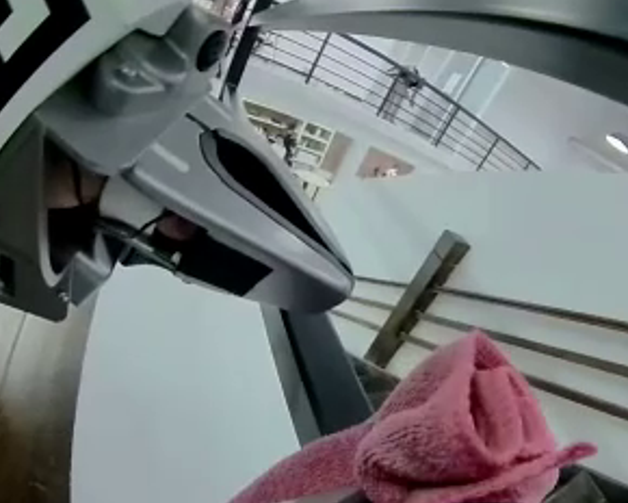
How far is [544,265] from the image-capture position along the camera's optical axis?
1.234 m

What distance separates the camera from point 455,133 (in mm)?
5324

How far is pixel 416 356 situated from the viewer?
1.854m

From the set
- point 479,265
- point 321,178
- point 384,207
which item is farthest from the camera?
point 321,178

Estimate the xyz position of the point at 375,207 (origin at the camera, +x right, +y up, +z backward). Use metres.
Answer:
(0.486, 0.369, -2.673)

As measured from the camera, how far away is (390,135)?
4830 mm

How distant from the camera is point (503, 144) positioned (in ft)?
17.957

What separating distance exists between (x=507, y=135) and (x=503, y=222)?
5.141 m

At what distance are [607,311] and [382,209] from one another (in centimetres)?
183.3

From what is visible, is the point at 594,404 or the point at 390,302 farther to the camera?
the point at 390,302

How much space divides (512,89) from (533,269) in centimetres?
517.8

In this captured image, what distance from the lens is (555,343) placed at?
1.076 meters

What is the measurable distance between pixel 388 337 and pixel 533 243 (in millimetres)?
1087

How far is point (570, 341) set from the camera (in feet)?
3.337

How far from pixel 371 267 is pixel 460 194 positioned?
92.0 centimetres

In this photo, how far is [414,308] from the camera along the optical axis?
191.2 centimetres

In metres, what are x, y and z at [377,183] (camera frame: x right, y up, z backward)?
(0.510, 0.576, -2.737)

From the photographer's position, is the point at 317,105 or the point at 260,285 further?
the point at 317,105

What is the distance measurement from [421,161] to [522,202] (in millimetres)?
4032

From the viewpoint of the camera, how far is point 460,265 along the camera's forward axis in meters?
1.711

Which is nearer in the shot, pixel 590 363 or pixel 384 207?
pixel 590 363

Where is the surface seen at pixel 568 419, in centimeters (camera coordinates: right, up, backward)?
(98.2, -63.2, -90.7)

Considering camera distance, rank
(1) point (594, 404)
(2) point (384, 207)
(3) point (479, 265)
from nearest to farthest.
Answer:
(1) point (594, 404) → (3) point (479, 265) → (2) point (384, 207)
